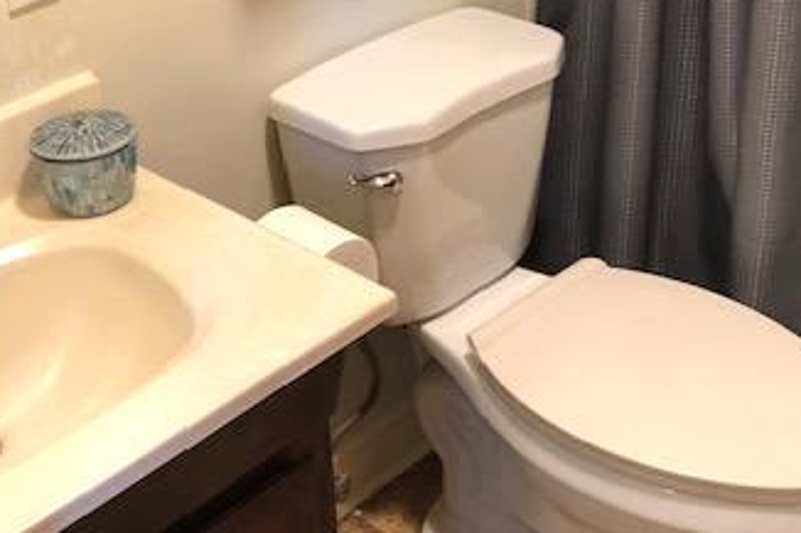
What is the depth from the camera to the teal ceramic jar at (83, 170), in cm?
135.4
